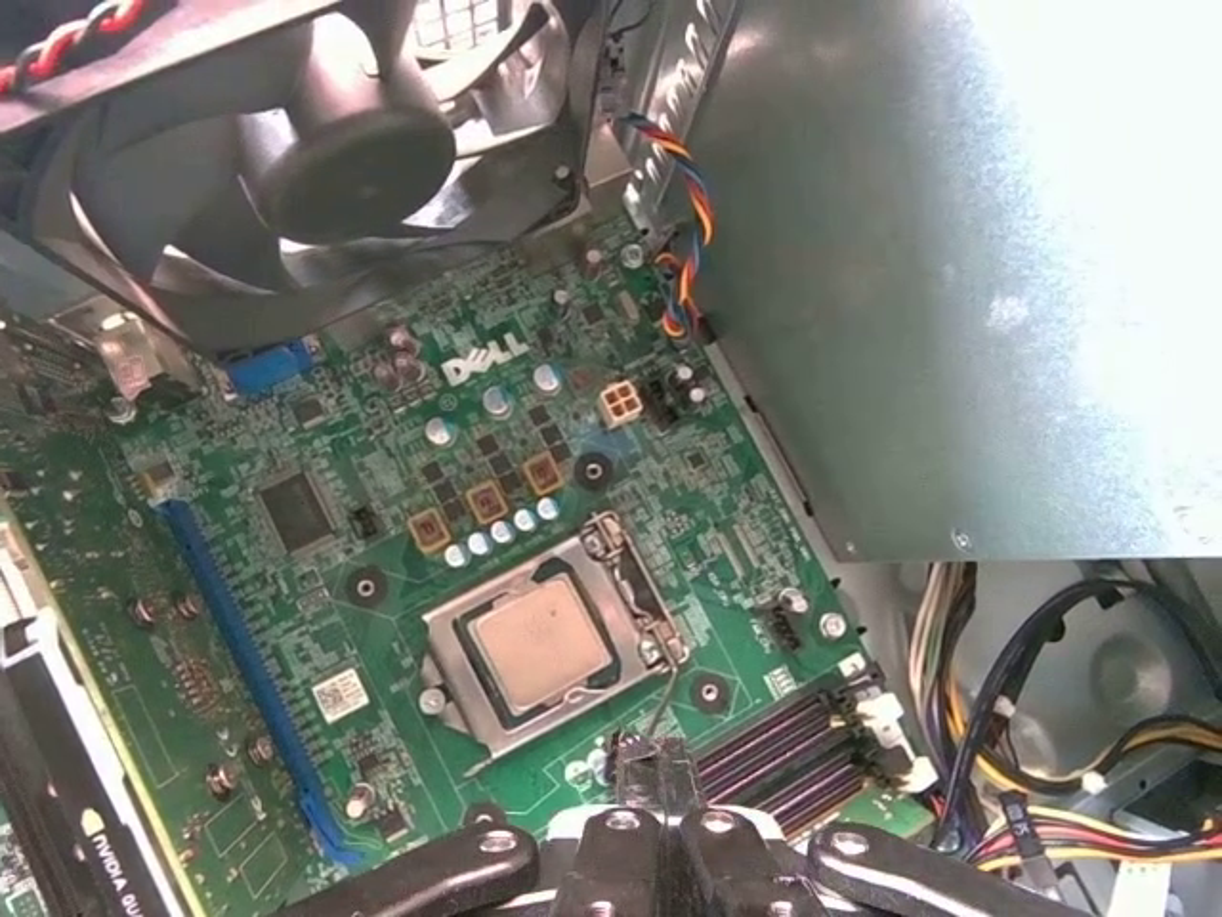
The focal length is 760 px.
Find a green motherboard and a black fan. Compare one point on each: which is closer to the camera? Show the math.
Green motherboard: pixel (451, 440), depth ≈ 22.5 cm
Black fan: pixel (291, 176), depth ≈ 12.1 cm
Compare the depths: 12.1 < 22.5
Closer to the camera: black fan
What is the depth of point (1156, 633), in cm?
25.7
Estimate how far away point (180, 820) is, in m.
0.15
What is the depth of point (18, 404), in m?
0.16
